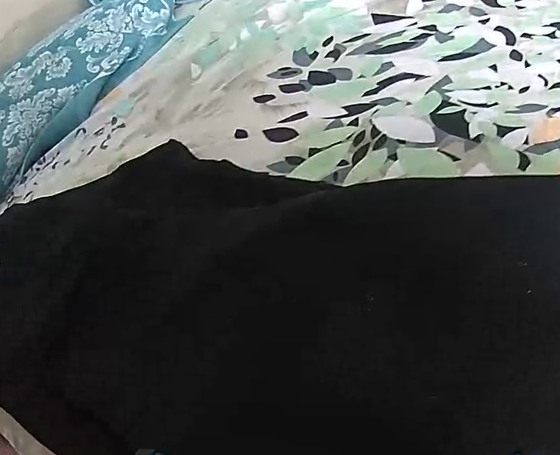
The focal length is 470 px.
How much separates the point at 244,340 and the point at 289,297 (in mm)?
27

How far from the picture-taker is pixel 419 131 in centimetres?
28.1

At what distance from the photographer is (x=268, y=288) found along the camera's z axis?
8.26 inches

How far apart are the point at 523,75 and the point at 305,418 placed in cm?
26.7

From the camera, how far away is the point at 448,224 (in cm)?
18.2

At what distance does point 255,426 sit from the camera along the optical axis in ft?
0.551

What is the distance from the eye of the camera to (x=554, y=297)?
5.53 inches

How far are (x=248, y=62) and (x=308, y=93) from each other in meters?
0.156

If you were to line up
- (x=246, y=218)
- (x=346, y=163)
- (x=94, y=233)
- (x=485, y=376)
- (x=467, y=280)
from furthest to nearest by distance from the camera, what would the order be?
(x=94, y=233), (x=346, y=163), (x=246, y=218), (x=467, y=280), (x=485, y=376)

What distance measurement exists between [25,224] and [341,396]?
1.270 ft

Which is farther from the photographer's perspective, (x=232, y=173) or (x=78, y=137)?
(x=78, y=137)

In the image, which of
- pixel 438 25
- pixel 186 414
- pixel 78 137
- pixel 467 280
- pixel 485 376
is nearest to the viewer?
pixel 485 376

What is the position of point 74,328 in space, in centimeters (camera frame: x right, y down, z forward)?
(-13.6, 5.9, 27.9)

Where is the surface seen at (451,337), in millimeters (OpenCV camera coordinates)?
(60, 38, 152)

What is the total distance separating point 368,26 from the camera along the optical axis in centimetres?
44.1

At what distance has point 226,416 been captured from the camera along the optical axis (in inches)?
7.00

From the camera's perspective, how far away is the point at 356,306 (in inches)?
7.11

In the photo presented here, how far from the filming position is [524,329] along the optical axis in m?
0.140

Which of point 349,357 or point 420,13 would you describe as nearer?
point 349,357

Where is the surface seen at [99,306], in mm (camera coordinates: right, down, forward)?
(-115, 45, 276)

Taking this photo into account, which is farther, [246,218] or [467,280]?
[246,218]

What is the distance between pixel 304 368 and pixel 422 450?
0.190ft

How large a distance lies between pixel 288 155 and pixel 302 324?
0.167 metres
